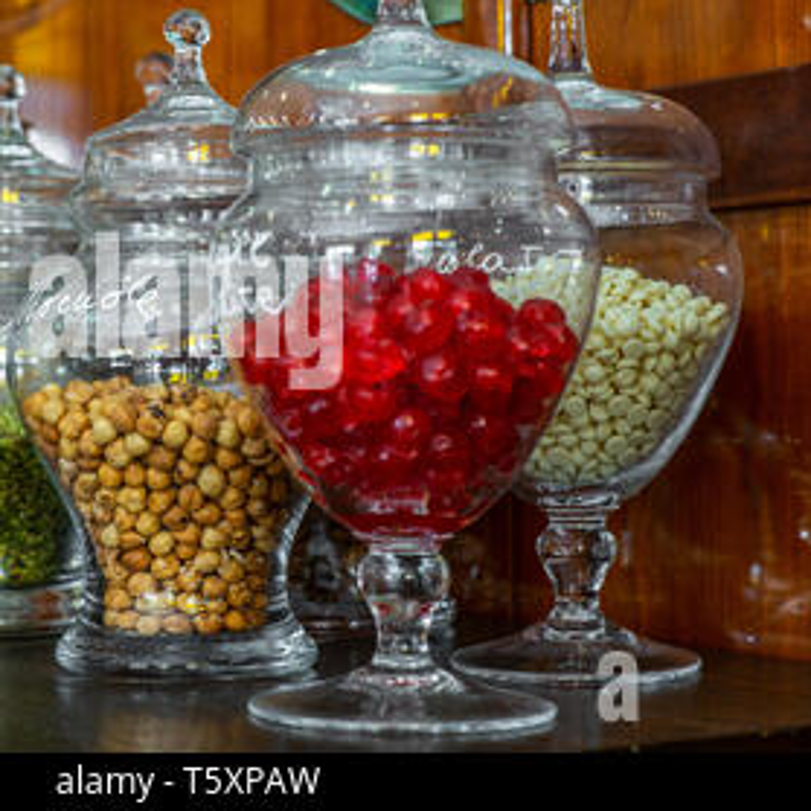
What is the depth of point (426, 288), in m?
0.79
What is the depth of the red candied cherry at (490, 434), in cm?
80.7
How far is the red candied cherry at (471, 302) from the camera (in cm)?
78.2
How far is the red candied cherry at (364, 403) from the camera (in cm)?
78.4
